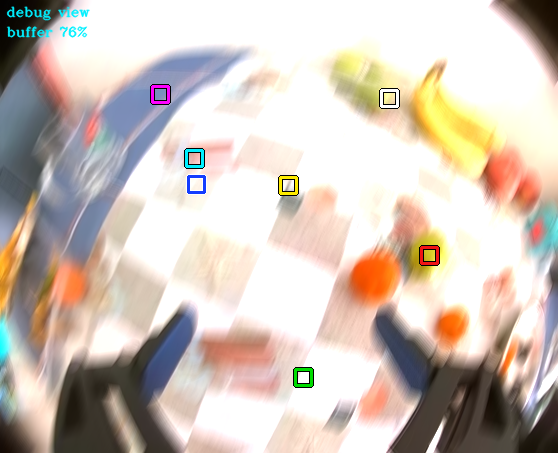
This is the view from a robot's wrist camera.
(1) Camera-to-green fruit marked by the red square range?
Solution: I'd say 155 millimetres.
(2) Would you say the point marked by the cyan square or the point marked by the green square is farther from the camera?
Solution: I'd go with the point marked by the cyan square.
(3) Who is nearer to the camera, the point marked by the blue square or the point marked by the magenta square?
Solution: The point marked by the blue square, by the look of it.
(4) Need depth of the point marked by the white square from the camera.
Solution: I'd estimate 219 millimetres.
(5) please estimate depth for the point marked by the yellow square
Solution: It's about 202 millimetres away.
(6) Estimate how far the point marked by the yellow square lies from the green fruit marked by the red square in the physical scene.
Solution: Around 146 millimetres, point to point.
